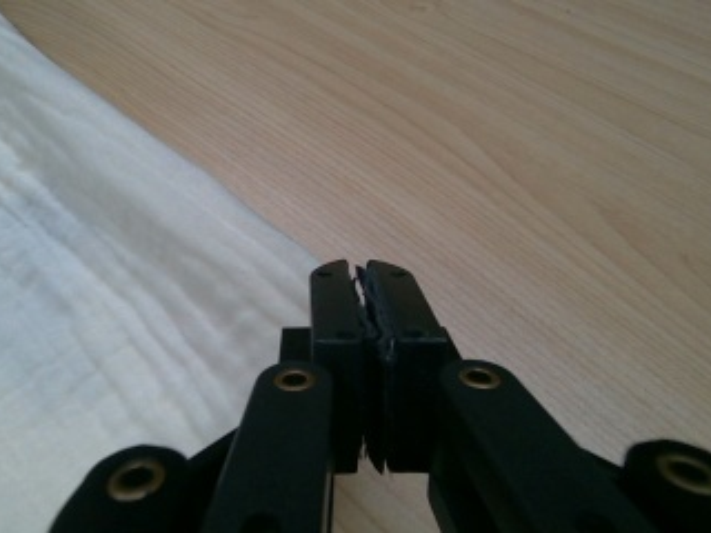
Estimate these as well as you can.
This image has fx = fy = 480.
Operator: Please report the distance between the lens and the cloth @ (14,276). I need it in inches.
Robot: 6.2 inches from the camera.
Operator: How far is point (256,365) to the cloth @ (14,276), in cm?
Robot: Roughly 9.2 centimeters in a straight line.
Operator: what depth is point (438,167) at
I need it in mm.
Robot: Its depth is about 195 millimeters.
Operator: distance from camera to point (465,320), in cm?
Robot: 15.8 centimeters from the camera.
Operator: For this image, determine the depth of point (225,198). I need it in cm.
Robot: It's 18.0 centimeters away.
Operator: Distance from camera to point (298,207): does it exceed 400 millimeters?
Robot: no
